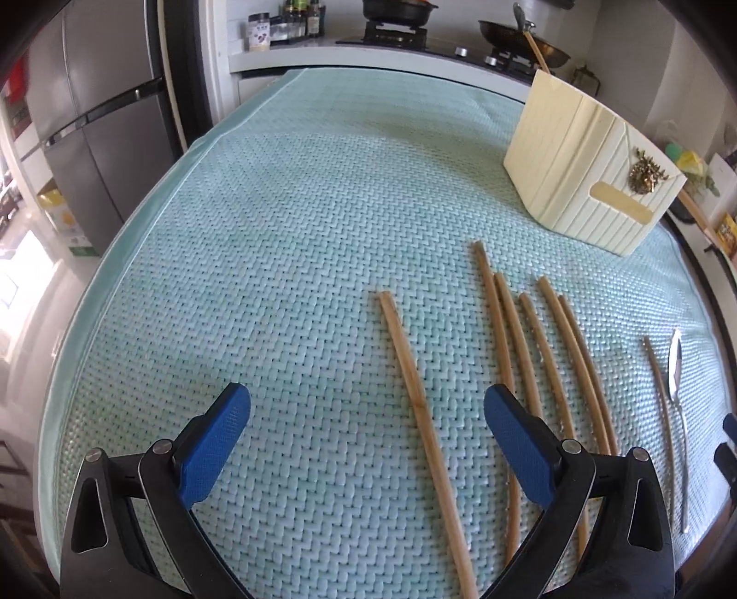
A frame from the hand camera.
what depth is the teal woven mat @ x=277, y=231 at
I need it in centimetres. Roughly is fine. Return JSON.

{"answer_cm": 18}

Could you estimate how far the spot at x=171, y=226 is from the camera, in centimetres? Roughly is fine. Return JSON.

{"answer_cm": 18}

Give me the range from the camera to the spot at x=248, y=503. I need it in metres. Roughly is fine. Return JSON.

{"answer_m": 0.09}

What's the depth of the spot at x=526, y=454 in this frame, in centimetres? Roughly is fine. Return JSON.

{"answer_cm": 7}

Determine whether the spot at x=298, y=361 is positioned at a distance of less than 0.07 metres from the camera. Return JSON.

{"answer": false}

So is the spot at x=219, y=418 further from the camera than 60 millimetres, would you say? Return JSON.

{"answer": true}

